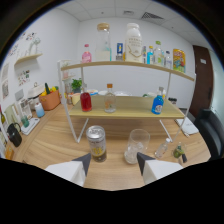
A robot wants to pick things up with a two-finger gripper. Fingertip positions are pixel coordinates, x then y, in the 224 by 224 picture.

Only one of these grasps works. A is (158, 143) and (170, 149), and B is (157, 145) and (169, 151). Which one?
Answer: A

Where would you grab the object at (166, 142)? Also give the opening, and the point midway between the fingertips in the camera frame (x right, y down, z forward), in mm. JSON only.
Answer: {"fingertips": [[160, 143], [169, 148]], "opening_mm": 43, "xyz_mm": [199, 126, 269]}

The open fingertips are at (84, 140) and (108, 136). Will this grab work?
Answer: Yes

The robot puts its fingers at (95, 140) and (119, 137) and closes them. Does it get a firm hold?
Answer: No

